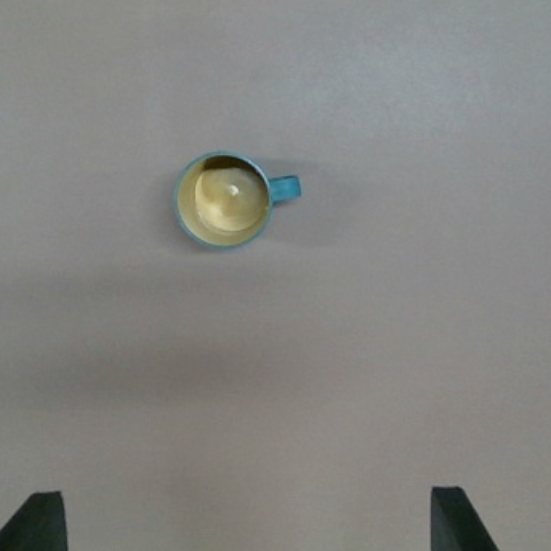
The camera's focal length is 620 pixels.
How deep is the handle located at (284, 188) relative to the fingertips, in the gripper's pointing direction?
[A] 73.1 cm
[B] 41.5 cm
[B]
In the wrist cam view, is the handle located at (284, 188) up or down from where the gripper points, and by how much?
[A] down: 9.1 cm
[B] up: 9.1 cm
[B]
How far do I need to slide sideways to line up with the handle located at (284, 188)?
Right: 0.9 cm.
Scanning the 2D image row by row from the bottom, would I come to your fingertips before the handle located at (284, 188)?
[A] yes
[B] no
[A]
